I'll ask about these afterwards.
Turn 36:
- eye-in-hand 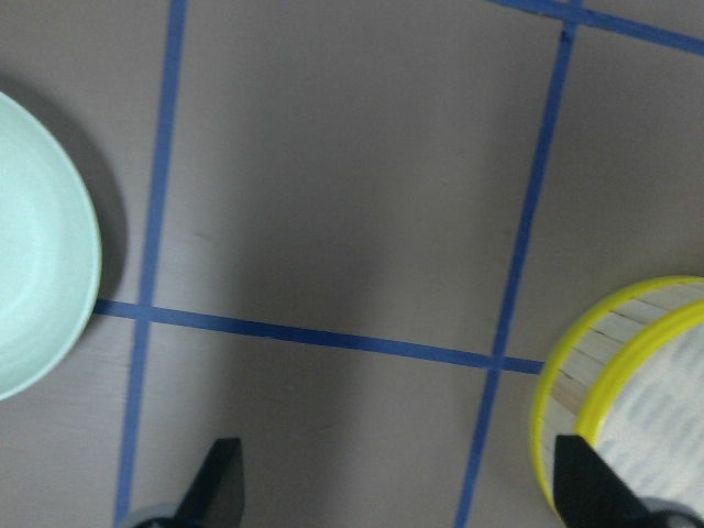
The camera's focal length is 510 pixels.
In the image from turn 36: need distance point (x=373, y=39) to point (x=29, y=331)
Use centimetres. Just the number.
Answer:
28.4
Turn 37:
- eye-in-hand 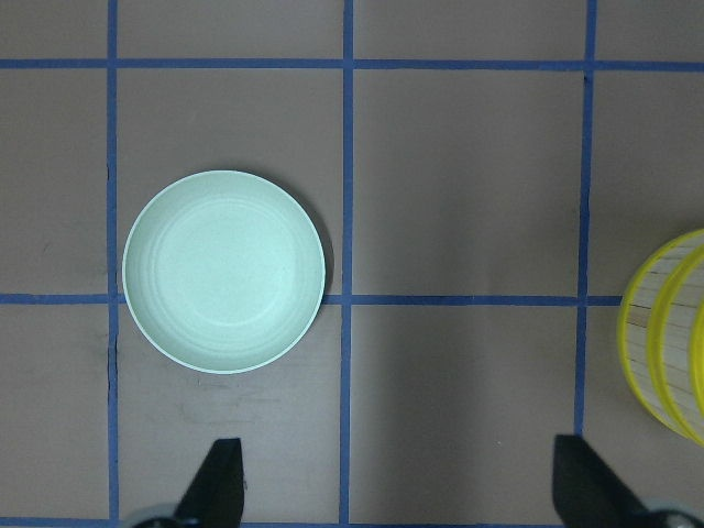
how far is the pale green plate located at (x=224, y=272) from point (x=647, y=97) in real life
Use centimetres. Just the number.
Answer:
47.0
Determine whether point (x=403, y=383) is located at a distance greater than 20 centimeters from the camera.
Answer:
yes
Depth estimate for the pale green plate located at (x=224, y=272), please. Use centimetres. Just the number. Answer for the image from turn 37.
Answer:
52.2
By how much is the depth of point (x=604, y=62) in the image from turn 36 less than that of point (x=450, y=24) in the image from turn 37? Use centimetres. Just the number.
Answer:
18.1
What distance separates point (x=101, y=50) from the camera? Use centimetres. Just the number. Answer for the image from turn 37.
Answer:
52.3
